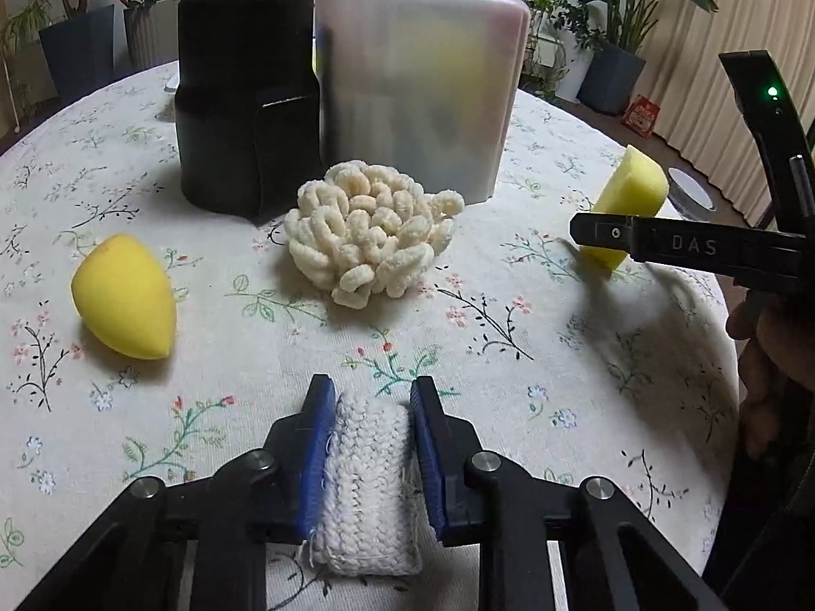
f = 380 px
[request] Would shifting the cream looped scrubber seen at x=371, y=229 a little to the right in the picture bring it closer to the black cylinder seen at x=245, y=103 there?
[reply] No
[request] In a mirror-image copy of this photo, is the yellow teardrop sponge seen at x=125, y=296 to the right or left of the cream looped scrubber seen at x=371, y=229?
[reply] Right
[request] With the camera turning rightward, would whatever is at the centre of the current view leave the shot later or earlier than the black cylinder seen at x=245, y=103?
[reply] Later
